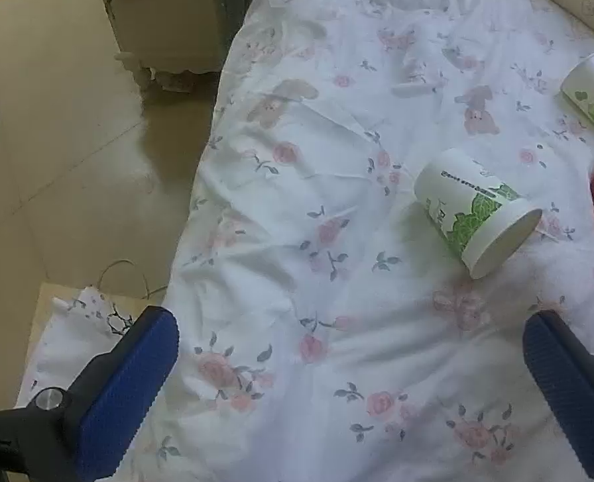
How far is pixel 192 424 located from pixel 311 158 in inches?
8.14

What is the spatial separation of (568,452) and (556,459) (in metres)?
0.012

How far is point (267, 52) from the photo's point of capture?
1.323 ft

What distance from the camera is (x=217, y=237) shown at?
28.9 centimetres

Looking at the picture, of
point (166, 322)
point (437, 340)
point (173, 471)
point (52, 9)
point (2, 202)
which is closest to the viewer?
point (166, 322)

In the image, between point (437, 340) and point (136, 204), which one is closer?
point (437, 340)

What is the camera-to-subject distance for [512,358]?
0.264 meters

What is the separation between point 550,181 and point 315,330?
10.37 inches

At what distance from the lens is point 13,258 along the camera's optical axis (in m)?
0.824

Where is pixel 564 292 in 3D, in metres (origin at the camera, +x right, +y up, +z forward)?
(0.219, -0.049, 0.285)

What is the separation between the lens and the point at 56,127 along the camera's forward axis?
985mm

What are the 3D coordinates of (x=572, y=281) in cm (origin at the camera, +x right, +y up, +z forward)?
(23.1, -4.1, 28.9)

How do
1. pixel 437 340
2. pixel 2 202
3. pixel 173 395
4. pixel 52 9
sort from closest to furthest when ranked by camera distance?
pixel 173 395 → pixel 437 340 → pixel 2 202 → pixel 52 9

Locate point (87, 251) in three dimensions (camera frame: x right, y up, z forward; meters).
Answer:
(-0.470, -0.034, 0.831)

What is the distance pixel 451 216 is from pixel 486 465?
178mm

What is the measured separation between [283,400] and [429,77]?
0.336 meters

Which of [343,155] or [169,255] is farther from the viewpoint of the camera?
[169,255]

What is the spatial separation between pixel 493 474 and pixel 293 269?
199mm

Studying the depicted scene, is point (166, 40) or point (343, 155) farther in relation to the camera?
point (166, 40)

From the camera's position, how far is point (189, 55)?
0.860m

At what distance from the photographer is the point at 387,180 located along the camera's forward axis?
0.324 metres

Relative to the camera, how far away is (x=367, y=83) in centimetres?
35.9

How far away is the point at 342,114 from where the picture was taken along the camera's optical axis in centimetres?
32.5
